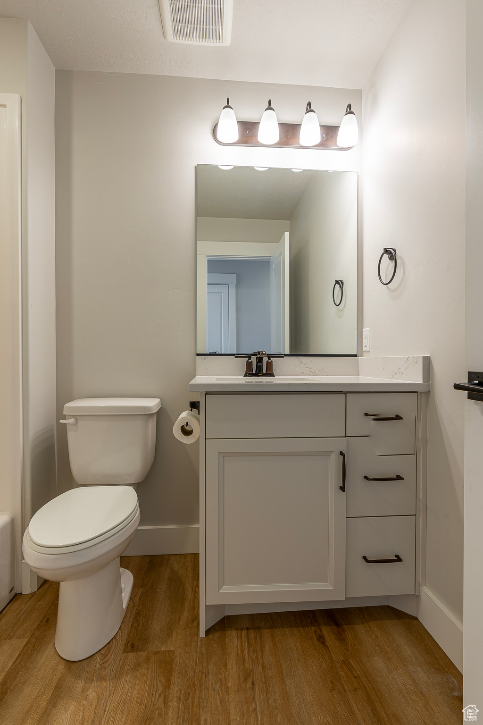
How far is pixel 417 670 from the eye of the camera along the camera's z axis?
45.2 inches

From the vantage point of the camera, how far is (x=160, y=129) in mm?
1838

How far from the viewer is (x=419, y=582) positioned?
53.2 inches

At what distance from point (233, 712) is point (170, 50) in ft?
8.24

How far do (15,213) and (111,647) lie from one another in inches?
66.7

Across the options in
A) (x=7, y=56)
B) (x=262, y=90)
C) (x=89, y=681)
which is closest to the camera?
(x=89, y=681)

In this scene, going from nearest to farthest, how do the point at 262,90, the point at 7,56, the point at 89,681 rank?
the point at 89,681 → the point at 7,56 → the point at 262,90

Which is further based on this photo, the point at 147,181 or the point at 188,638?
the point at 147,181

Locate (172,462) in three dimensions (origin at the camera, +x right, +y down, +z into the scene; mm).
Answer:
(-356, 514, 1886)

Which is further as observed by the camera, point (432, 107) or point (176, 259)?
point (176, 259)

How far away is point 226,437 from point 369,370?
2.96ft

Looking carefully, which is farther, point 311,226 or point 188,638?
point 311,226

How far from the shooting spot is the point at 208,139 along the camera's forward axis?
186 centimetres

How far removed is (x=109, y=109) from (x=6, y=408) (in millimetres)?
1511

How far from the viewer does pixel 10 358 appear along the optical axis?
60.8 inches

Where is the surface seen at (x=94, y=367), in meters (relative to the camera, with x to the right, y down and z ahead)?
(-0.74, 0.02, 1.84)

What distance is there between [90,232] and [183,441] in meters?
1.16

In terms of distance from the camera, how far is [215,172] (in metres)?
1.86

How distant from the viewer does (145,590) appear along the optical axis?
1553mm

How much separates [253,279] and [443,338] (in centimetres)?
96

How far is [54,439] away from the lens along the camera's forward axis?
183 centimetres

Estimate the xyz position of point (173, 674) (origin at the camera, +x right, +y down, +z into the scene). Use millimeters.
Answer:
(-210, 966, 1133)

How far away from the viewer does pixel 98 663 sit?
118 centimetres
